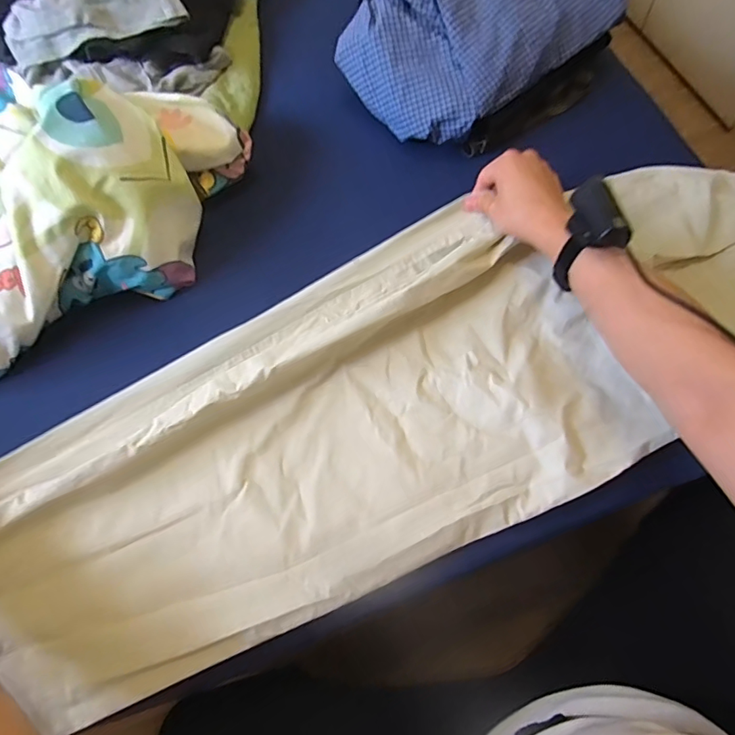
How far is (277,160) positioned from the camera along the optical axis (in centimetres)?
72.3

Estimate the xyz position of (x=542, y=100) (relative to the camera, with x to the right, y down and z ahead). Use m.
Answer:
(0.255, -0.376, 0.708)

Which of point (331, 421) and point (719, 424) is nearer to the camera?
point (719, 424)

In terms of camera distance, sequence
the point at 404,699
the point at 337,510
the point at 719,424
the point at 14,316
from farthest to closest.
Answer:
the point at 404,699 > the point at 14,316 > the point at 337,510 > the point at 719,424

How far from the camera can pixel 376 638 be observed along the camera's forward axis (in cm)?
67.4

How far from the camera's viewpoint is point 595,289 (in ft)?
1.451

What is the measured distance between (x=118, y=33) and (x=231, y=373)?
0.518 metres

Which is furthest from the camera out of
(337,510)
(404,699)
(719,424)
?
(404,699)

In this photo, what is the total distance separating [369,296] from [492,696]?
60.4 centimetres

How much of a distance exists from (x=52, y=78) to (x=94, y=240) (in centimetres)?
33.0

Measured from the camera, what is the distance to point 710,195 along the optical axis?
0.581 meters

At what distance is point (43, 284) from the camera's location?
53.4 cm

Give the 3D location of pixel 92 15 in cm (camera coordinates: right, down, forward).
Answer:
(-35.0, -44.7, 69.7)

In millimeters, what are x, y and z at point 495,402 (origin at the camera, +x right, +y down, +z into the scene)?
(138, 40, 497)

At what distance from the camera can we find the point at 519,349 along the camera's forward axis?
1.745 feet

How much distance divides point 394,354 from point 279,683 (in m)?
0.463

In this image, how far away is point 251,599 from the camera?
0.437 meters

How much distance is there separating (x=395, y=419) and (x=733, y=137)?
150.2 cm

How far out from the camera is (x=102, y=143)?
536mm

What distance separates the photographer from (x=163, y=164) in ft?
1.886

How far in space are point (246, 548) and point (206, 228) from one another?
469 millimetres

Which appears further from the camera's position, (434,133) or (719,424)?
(434,133)
